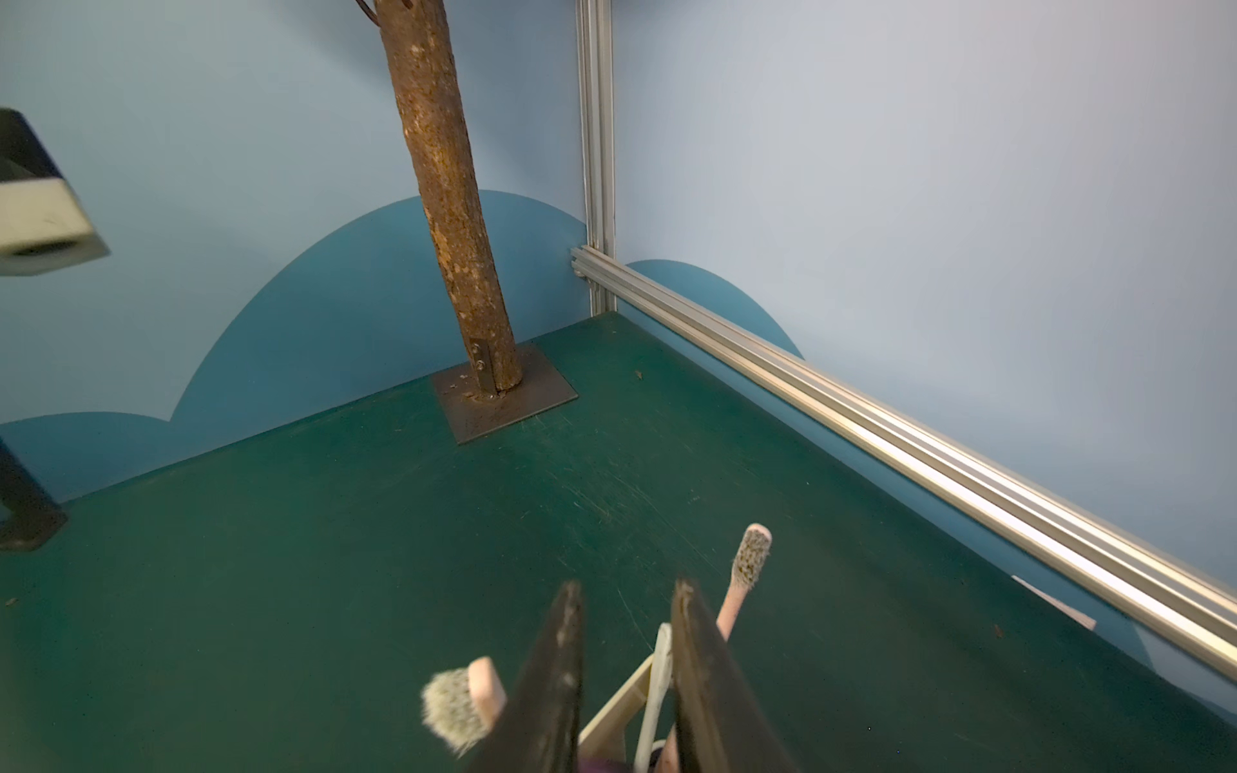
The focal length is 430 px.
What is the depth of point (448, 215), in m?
0.41
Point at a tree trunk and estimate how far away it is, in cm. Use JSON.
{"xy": [419, 57], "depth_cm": 34.4}
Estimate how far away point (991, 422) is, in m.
0.34
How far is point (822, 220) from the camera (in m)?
0.41
